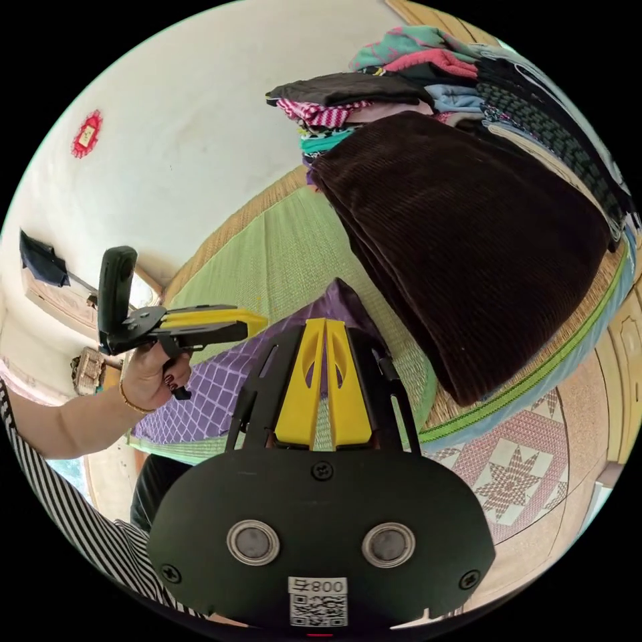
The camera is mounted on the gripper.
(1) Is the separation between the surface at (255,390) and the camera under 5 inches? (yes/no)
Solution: Yes.
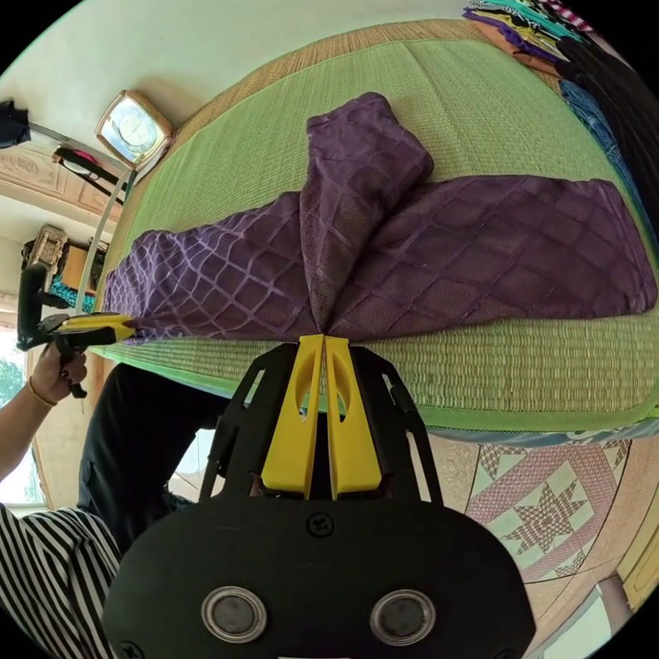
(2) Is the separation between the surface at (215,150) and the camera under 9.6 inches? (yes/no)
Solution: No.
